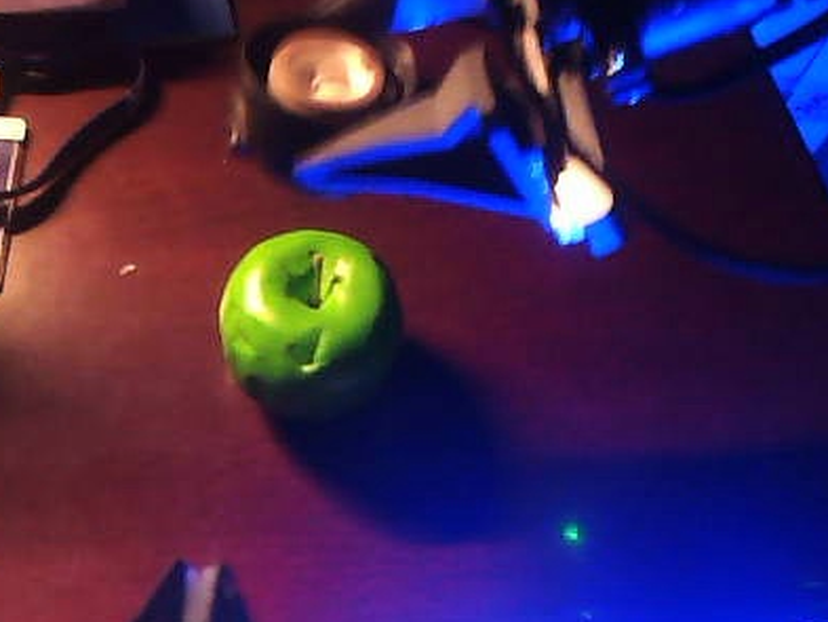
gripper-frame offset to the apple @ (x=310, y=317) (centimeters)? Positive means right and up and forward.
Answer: 1.5, -15.6, 25.7
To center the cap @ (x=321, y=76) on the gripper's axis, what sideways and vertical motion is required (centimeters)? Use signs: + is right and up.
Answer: 1.7, -4.4
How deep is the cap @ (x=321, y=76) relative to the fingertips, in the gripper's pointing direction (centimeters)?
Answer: 24.3
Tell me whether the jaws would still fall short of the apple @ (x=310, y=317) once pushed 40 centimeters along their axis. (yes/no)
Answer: No
